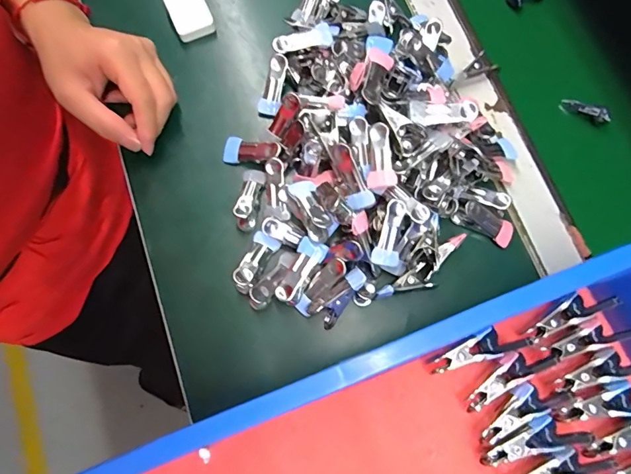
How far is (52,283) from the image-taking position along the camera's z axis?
0.439 metres

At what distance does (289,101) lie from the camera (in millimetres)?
348

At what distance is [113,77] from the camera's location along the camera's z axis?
0.328 metres

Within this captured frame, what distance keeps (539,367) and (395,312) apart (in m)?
0.108

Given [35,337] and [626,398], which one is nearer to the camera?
[626,398]

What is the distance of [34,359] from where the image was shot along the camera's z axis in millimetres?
966

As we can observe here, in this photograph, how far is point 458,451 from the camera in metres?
0.297

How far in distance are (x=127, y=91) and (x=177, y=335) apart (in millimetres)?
197

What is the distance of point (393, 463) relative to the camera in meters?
0.298

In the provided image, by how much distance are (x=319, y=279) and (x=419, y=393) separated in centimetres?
11.0

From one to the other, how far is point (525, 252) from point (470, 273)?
0.049 meters

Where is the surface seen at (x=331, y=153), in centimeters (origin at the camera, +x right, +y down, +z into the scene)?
(1.3, -6.5, 32.9)

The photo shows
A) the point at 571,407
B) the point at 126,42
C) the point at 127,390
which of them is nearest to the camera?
the point at 571,407

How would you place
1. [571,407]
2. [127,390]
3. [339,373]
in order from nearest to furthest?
1. [339,373]
2. [571,407]
3. [127,390]

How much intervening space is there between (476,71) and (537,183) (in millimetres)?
113

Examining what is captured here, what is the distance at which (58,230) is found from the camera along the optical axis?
402 mm

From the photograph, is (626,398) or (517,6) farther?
(517,6)

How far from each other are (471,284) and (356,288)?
0.104 meters

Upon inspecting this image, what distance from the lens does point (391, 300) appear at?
13.74 inches

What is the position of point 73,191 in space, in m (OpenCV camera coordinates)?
(-0.234, -0.044, 0.409)

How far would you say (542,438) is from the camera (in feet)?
0.935

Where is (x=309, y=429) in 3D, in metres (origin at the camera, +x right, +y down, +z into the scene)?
(-0.004, 0.136, 0.297)

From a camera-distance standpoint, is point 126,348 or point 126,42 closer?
point 126,42
